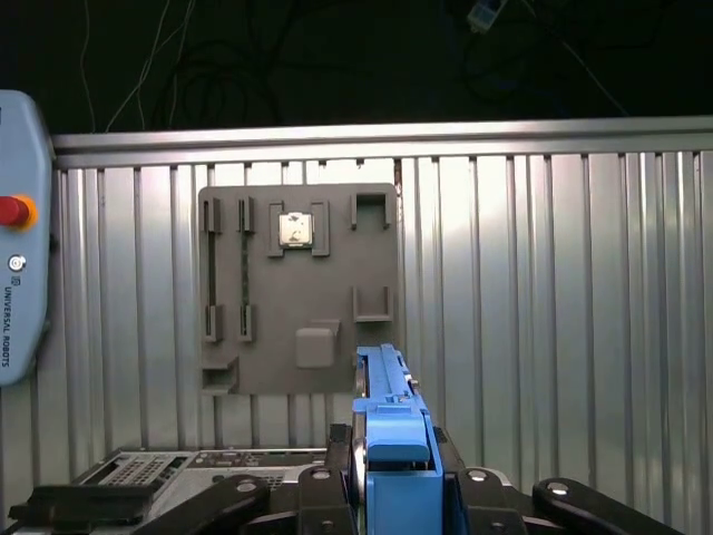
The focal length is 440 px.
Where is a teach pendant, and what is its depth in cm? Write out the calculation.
Location: (18, 244)
Endpoints: (26, 96), (26, 375)
Span in the image = 375 − 96 = 279 px
Physical span ≈ 28.2 cm
Depth = focal length × physical span ÷ span in the image = 440 × 28.2 ÷ 279 = 44.5 cm
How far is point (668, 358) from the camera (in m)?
0.47
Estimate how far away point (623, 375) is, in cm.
46.8
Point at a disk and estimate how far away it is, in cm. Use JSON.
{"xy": [393, 440], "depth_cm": 12.0}
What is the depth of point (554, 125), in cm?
46.6
